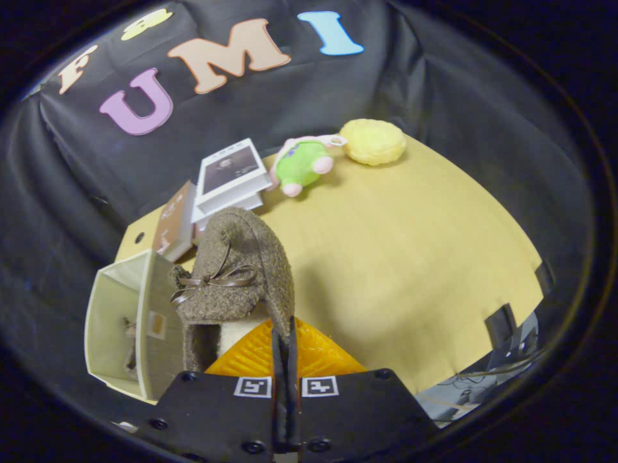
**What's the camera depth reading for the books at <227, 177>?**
44.0 cm

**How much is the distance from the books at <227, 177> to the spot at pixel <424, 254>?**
44.8 cm

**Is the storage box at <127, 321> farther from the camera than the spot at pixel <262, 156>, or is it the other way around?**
the spot at pixel <262, 156>

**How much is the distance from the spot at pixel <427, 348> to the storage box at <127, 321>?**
56.9 cm

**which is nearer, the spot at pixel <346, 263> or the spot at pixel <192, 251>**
the spot at pixel <346, 263>

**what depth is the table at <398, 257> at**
35.5 cm

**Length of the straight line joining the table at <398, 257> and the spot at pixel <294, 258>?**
19.6 cm

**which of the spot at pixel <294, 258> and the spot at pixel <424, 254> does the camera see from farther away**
the spot at pixel <294, 258>

